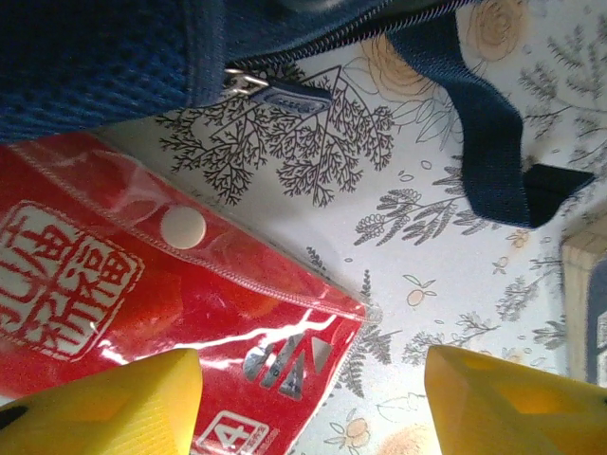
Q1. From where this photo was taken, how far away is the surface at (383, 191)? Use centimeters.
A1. around 14.3 centimeters

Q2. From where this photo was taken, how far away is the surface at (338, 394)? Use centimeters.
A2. around 16.0 centimeters

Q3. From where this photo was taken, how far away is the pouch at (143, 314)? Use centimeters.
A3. around 11.0 centimeters

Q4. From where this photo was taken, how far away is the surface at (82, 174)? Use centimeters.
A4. around 9.7 centimeters

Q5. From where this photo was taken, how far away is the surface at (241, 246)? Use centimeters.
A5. around 11.9 centimeters

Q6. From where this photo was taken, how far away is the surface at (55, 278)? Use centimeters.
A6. around 10.0 centimeters

